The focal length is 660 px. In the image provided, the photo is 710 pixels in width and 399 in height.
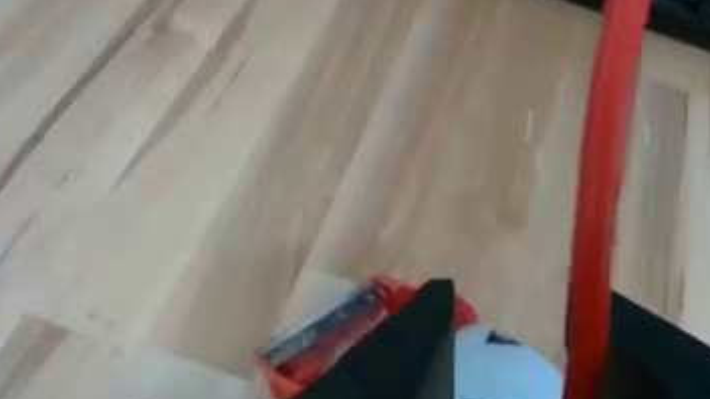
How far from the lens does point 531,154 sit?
0.32 metres

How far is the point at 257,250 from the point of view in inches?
10.93

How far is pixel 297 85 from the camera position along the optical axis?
32.8 cm

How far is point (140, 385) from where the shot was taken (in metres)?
0.24

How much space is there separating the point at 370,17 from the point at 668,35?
0.18m

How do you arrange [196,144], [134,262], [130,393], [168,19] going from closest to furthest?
[130,393] → [134,262] → [196,144] → [168,19]

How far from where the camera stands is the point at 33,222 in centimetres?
27.7

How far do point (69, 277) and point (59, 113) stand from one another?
3.23 inches

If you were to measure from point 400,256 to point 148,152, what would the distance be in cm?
12.0

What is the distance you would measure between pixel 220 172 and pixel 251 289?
5.8cm

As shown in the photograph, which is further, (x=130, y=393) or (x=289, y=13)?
(x=289, y=13)

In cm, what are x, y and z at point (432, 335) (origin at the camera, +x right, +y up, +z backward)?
(1.0, -1.7, -8.1)

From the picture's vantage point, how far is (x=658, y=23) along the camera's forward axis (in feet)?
1.22

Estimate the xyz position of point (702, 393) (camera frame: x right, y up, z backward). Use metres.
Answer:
(0.035, -0.020, -0.061)

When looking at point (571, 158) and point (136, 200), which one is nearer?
point (136, 200)

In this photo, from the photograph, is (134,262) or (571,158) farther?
(571,158)

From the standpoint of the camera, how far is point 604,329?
8.1 centimetres

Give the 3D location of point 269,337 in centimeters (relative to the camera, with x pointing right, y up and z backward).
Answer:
(-3.2, -5.3, -25.8)

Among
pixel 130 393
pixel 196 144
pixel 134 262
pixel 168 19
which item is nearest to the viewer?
pixel 130 393

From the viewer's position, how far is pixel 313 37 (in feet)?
1.14

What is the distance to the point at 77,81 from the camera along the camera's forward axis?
1.038 feet

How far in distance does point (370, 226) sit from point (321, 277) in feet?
0.10

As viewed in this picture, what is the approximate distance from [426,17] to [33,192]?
21.3cm
